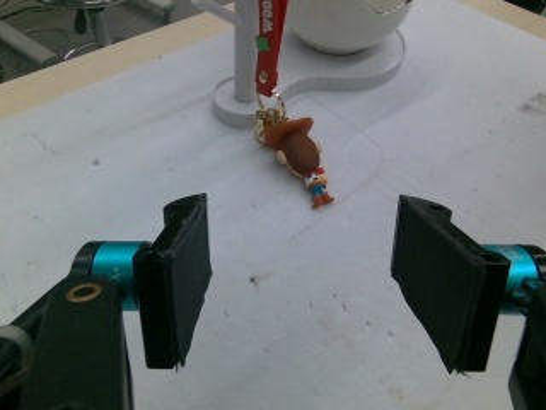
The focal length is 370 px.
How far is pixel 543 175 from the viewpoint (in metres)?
0.315

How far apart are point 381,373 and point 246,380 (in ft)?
0.246

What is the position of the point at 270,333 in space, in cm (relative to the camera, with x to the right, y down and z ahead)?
(-0.2, 7.5, 21.4)

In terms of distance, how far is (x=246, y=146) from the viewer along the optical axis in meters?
0.304

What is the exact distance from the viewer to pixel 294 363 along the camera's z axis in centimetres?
20.6

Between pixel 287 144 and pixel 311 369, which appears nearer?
pixel 311 369

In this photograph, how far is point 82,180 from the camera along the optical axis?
269 millimetres

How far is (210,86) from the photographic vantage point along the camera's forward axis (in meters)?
0.347

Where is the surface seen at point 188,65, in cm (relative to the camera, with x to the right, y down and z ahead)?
(-8.4, -13.7, 36.3)

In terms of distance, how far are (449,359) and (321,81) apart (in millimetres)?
311

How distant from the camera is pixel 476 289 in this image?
7.2cm

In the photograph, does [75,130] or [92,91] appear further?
[92,91]

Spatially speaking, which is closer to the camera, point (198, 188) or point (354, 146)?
point (198, 188)

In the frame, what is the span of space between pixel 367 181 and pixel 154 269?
242 millimetres

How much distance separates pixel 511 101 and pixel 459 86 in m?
0.051

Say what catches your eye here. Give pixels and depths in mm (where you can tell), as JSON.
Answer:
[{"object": "small brown-hatted cartoon figure keyring", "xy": [299, 158]}, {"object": "red printed strap", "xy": [272, 43], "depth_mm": 248}]

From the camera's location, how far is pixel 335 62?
368 mm

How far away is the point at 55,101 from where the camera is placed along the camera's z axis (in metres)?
0.318
